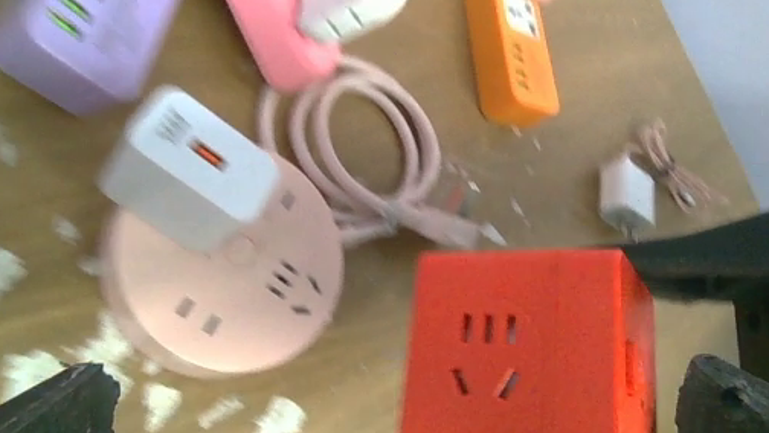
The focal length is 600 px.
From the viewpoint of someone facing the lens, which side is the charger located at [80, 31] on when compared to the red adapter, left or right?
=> right
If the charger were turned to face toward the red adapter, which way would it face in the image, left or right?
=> right
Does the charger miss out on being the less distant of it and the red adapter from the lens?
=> yes
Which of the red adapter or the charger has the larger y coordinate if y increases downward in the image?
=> the red adapter
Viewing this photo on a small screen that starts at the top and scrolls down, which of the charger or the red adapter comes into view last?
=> the red adapter
